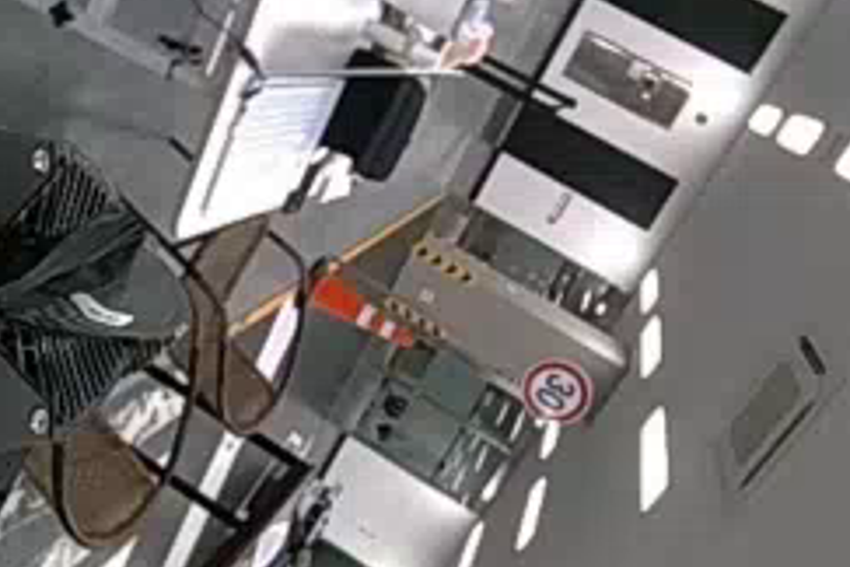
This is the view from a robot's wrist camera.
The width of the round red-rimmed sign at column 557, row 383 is 44.5 centimeters.
